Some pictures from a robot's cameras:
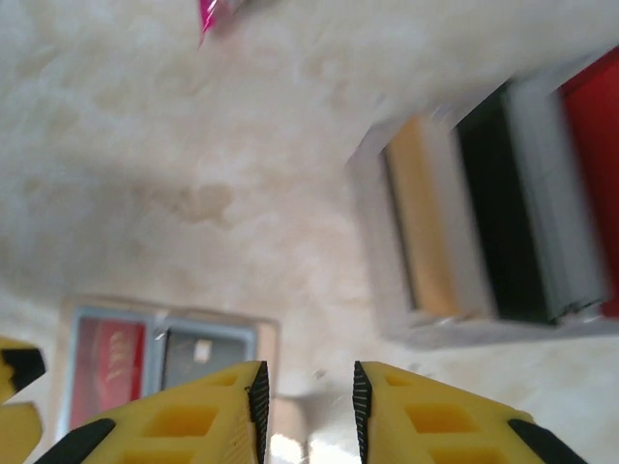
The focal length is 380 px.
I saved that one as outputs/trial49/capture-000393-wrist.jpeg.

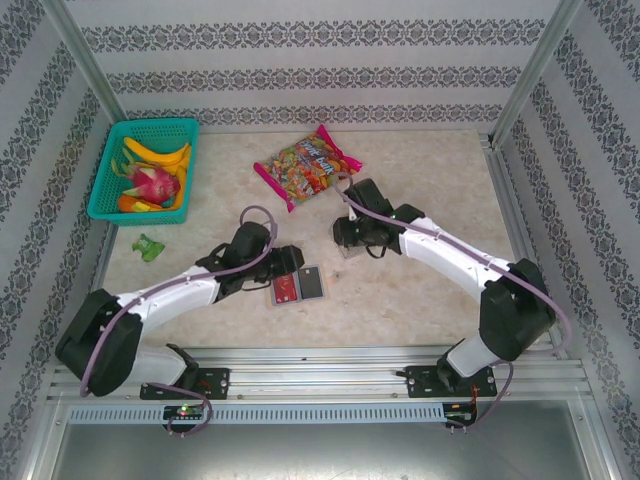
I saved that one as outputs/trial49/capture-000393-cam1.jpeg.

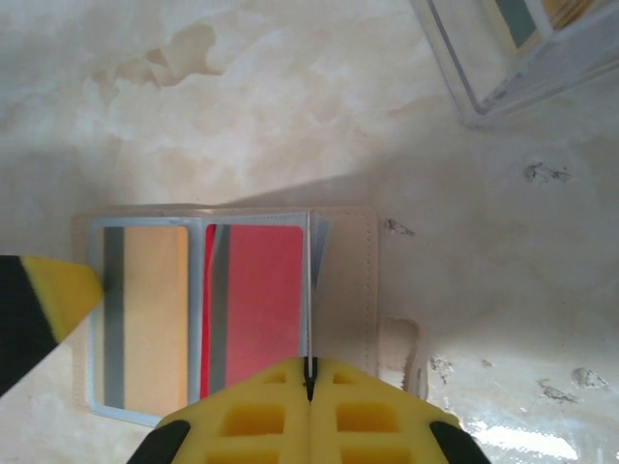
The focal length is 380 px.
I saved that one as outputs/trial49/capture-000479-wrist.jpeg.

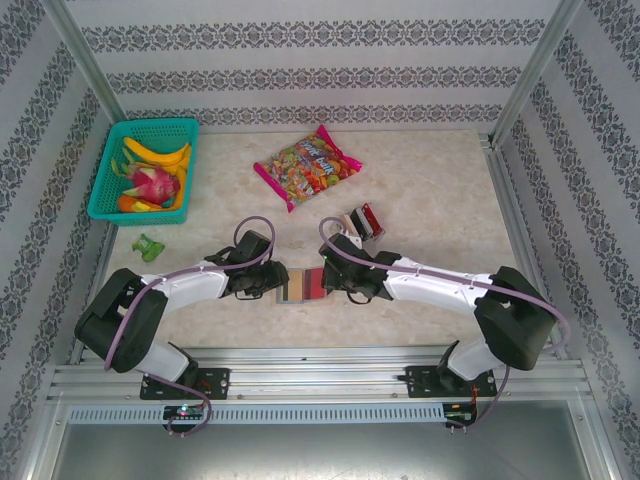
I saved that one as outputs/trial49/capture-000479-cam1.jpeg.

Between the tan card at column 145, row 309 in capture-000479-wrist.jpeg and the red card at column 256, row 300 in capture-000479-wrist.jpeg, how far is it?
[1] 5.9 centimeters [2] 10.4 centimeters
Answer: [1] 5.9 centimeters
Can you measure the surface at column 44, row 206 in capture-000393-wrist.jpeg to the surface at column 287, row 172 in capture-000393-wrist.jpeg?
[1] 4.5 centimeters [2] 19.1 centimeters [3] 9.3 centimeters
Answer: [2] 19.1 centimeters
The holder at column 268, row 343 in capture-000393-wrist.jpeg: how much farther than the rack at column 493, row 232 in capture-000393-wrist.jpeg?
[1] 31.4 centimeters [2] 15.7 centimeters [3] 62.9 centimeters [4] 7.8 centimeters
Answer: [4] 7.8 centimeters
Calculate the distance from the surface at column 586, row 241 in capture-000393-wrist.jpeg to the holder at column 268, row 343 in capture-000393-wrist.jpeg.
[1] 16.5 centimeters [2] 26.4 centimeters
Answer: [1] 16.5 centimeters
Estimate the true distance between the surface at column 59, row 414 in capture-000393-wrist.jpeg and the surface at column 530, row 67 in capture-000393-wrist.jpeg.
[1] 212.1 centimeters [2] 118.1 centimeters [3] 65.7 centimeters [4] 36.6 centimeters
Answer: [4] 36.6 centimeters
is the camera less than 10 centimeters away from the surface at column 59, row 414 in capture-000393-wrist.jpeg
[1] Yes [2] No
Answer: [2] No
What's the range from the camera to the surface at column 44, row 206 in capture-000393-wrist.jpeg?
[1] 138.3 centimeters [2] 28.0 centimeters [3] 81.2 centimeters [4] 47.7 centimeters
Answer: [2] 28.0 centimeters
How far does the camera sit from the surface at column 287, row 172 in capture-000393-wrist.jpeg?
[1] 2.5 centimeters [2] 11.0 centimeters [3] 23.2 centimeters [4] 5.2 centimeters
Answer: [3] 23.2 centimeters
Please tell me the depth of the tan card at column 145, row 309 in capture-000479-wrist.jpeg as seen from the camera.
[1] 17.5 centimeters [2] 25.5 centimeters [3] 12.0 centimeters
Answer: [1] 17.5 centimeters
